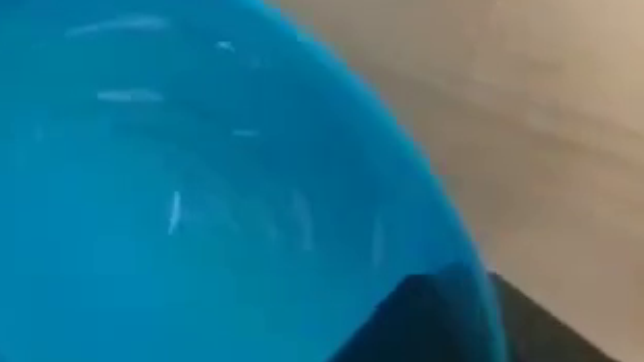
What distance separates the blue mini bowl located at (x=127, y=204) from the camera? 13.0 centimetres.
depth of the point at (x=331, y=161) 11.8 centimetres.
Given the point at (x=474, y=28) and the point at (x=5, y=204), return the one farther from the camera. The point at (x=5, y=204).
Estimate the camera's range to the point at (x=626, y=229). 11.4 centimetres.
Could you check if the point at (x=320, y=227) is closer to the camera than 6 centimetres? Nope.
